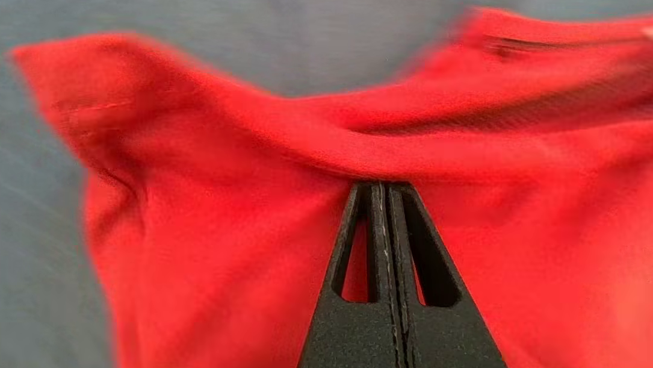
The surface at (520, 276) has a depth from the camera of 12.8 cm.
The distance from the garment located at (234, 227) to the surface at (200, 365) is 4.1 cm.
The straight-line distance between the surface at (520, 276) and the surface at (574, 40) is 8.6 cm.
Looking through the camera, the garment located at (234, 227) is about 11.7 cm away.
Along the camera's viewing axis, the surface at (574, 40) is 13.6 cm out.
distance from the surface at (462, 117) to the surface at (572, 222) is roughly 5.4 cm
